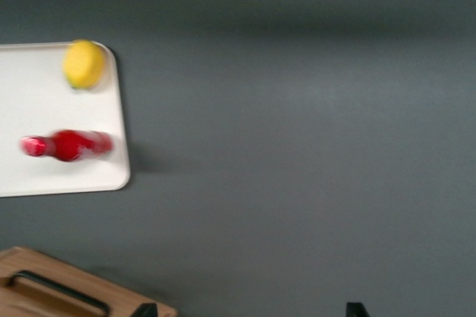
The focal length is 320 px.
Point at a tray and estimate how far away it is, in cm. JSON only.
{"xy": [50, 170], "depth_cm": 58.8}
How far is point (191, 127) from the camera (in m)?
0.593
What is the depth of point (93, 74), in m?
0.544
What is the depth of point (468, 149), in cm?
63.0
